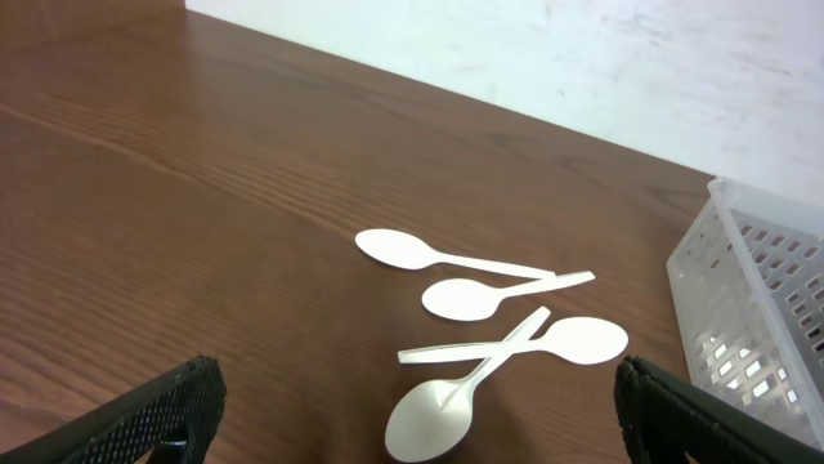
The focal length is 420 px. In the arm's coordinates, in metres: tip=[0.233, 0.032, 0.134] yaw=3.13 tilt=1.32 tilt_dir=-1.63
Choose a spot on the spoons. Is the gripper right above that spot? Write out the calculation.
Spoons: at (470, 299)
Going straight down, the gripper lands: below the image
Gap right in the image ≈ 0.070 m
Gap up in the image ≈ 0.147 m
Image right, in the arm's axes = (cos(yaw), sin(yaw)) = (cos(3.13), sin(3.13)) = (-1.000, 0.012)
Image up, in the arm's axes = (-sin(yaw), cos(yaw)) = (-0.012, -1.000)
Move = gap right × image right + gap up × image up = 0.070 × (-1.000, 0.012) + 0.147 × (-0.012, -1.000) = (-0.072, -0.146) m
New position = tip + move = (0.233, 0.032) + (-0.072, -0.146) = (0.161, -0.114) m
Distance to move = √((-0.072)² + (-0.146)²) = 0.163 m
Lined up (within 0.02 m)? 0.163 ≥ 0.02, so no
